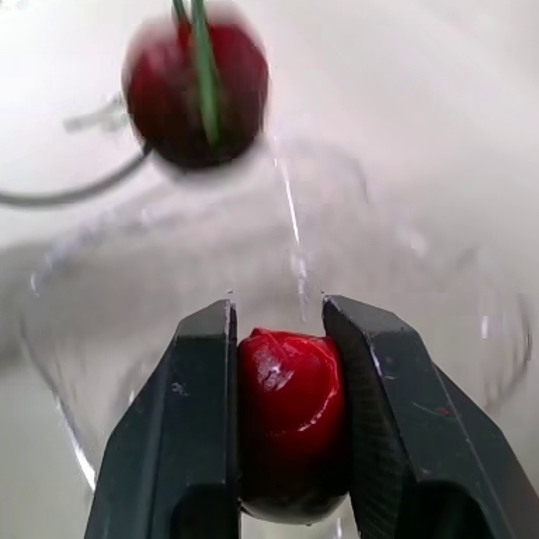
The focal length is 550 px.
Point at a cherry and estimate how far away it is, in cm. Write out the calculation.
Location: (292, 410)
Endpoints: (293, 334), (293, 522)
Apparent span = 522 - 334 = 188 px
Actual span ≈ 2.7 cm
Distance from the camera = focal length * actual span / apparent span = 550 * 2.7 / 188 = 7.9 cm
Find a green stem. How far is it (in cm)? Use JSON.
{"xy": [205, 66], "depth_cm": 9.1}
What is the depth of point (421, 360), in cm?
7.4
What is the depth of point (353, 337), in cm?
8.2
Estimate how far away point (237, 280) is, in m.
0.296
